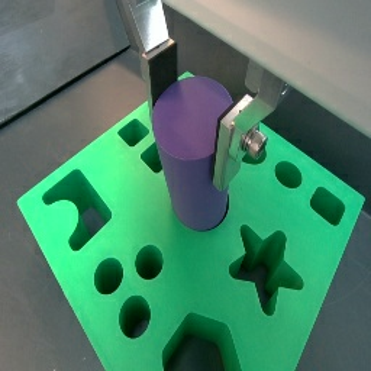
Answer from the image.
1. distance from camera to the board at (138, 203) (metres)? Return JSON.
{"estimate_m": 0.202}
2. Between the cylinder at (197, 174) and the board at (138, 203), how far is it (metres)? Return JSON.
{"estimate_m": 0.083}
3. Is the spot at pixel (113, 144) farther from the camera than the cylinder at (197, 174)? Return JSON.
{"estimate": true}
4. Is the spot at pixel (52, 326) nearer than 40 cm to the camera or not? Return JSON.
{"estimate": true}
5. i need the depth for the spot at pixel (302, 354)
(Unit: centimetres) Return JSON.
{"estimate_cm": 19.2}
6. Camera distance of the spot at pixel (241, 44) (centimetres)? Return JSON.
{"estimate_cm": 7.7}
